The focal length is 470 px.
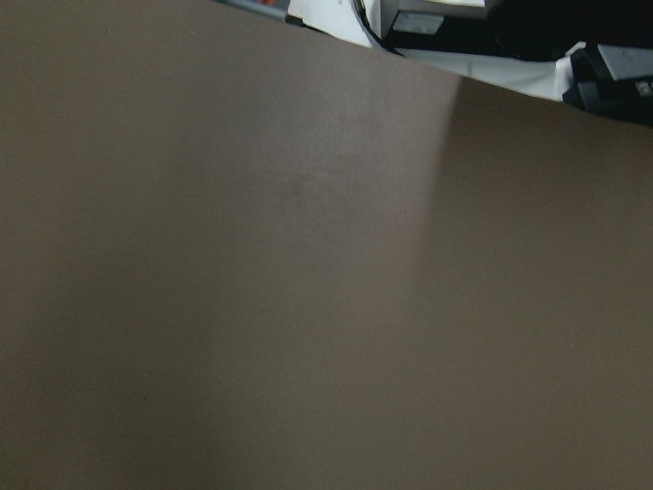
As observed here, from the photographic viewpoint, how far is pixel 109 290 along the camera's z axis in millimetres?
369

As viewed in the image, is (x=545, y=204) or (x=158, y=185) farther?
(x=545, y=204)

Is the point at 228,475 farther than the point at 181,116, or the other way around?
the point at 181,116

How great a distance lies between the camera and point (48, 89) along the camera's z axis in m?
0.390

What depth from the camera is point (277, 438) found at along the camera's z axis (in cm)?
36.8

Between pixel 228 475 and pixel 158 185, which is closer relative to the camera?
pixel 228 475

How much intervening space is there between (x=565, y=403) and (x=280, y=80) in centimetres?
37.9

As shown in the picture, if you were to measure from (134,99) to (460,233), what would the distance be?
0.306 metres

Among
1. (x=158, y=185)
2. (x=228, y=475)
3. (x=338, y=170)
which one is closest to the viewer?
(x=228, y=475)

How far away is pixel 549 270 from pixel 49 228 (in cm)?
42.6

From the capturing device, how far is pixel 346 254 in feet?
1.322

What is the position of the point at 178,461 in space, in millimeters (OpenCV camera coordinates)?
(-112, 164, 354)

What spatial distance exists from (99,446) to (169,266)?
14.1 cm

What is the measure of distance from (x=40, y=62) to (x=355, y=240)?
30.4 centimetres

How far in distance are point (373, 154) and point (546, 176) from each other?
6.61 inches

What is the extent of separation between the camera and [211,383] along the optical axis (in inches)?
14.48

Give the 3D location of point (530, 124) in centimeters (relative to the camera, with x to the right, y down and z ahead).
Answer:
(19.5, -11.5, 45.5)

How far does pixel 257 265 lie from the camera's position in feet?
1.279

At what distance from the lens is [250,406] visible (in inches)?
14.53

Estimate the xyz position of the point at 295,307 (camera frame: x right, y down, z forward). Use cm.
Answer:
(-2.7, 5.3, 38.8)

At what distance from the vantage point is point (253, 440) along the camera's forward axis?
36.5 centimetres

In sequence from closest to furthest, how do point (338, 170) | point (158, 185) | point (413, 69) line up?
point (158, 185), point (338, 170), point (413, 69)

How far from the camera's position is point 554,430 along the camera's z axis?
15.85 inches
